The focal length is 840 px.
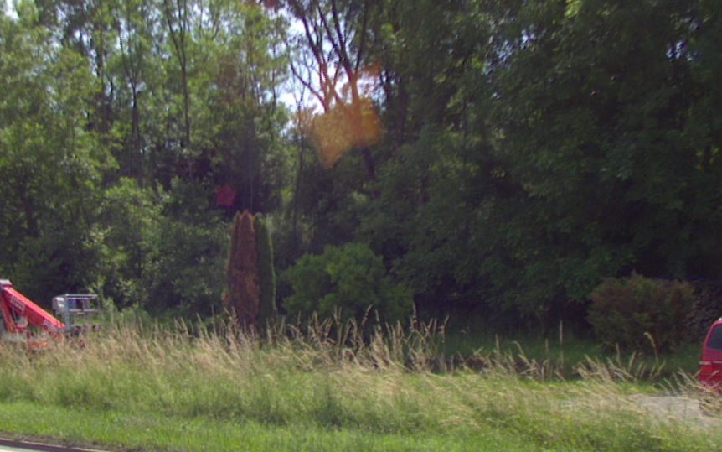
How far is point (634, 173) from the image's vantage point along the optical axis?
27.3 m

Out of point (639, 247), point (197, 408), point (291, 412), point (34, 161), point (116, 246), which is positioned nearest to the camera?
point (291, 412)

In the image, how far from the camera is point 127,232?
132 ft

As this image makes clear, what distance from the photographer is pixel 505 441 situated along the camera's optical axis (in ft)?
26.5

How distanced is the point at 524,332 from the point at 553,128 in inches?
298

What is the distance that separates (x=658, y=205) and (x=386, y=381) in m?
20.4

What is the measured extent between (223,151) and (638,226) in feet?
95.2

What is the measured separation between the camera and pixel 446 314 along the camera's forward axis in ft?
112

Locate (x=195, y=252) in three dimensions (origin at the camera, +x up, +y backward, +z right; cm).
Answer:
(-115, -3825, -764)

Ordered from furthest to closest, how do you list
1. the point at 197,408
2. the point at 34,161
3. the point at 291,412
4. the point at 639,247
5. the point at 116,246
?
1. the point at 116,246
2. the point at 34,161
3. the point at 639,247
4. the point at 197,408
5. the point at 291,412

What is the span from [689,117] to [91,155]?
2563 centimetres

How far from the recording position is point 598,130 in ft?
95.2

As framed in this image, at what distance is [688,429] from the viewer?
831cm

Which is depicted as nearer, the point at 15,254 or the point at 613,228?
the point at 613,228

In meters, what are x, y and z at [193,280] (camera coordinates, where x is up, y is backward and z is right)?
(-2.22, -35.07, -7.14)

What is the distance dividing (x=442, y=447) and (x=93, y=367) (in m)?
7.06

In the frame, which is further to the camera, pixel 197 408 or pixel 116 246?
pixel 116 246

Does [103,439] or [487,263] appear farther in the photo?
[487,263]

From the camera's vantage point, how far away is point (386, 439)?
28.2ft

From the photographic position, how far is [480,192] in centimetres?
3013

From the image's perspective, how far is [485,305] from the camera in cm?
3303

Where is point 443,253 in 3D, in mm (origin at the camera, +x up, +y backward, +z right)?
(-1024, -31551, 2866)

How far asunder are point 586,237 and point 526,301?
2.72 m
